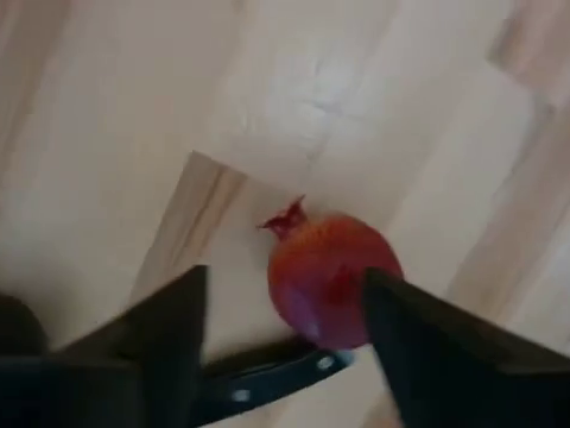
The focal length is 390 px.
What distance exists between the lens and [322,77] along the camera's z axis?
0.137 meters

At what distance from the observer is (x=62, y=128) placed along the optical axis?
11.8cm

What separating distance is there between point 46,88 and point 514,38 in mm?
168

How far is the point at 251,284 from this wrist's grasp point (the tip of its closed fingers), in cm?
4.5

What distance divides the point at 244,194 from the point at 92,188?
0.053 m

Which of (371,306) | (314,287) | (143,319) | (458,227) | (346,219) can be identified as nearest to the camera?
(143,319)

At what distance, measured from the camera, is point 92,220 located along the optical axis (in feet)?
0.422

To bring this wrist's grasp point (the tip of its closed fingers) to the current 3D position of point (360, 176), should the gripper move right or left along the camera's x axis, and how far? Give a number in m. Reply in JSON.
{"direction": "right", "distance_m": 0.028}

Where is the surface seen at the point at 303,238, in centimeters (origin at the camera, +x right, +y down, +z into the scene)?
(0.6, 0.8, 13.0)

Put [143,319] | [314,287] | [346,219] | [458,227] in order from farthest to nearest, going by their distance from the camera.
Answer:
[458,227] → [346,219] → [314,287] → [143,319]

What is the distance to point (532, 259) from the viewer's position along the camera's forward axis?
0.610ft

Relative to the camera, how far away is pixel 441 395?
7.1 centimetres

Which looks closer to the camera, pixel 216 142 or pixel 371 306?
pixel 371 306

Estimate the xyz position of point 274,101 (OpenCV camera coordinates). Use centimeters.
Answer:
(-0.4, -3.9, 13.5)

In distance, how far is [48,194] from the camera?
12.2 centimetres

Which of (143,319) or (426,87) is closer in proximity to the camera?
(143,319)

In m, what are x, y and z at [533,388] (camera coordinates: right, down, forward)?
(0.032, 0.022, 0.052)

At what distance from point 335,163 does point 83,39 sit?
0.094 metres

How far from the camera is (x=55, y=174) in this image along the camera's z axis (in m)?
0.121

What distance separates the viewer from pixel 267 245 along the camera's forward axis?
149 mm

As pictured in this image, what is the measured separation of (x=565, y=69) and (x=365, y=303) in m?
0.134

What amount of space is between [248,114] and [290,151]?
0.066 ft

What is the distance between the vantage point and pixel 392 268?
0.429 feet

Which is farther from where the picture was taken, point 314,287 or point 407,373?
point 314,287

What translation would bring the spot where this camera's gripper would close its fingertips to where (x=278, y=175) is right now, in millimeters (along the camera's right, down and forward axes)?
(-4, -34, 33)

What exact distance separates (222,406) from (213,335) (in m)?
0.026

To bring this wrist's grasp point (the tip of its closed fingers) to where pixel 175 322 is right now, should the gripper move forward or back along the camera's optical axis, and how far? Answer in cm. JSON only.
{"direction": "back", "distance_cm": 3.8}
